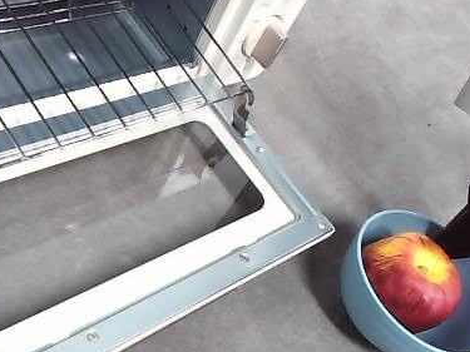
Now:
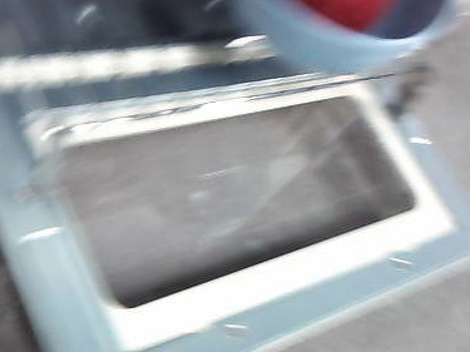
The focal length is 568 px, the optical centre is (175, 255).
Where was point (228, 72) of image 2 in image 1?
[77, 118]
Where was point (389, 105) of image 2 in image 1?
[233, 123]
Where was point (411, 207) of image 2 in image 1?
[260, 206]
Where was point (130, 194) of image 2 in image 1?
[8, 234]
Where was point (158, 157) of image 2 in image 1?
[32, 198]
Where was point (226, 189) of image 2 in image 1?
[97, 217]
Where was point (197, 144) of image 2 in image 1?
[68, 182]
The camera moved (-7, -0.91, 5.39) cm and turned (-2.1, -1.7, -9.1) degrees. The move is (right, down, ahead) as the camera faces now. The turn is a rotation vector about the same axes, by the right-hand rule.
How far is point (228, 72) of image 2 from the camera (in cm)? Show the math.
In image 1: (77, 118)
Lens distortion: small
With the camera's turn undone = (77, 118) rotated by (2.1, 1.7, 9.1) degrees = (118, 84)
Parallax in x = 118 - 228 = -110 px
Pixels from centre = 118 - 175 = -57 px
Depth = (focal length * move right - pixels from centre * move ahead) / parallax = (568 * (-7) - (-57) * 5.39) / (-110) = (-3976 - (-307.23)) / (-110) = -3668.77 / (-110) = 33.4 cm
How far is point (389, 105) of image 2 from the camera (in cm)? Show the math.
In image 1: (233, 123)
Lens distortion: small
With the camera's turn undone = (233, 123) rotated by (2.1, 1.7, 9.1) degrees = (273, 113)
Parallax in x = 273 - 389 = -116 px
Pixels from centre = 273 - 175 = 98 px
Depth = (focal length * move right - pixels from centre * move ahead) / parallax = (568 * (-7) - 98 * 5.39) / (-116) = (-3976 - 528.22) / (-116) = -4504.22 / (-116) = 38.8 cm
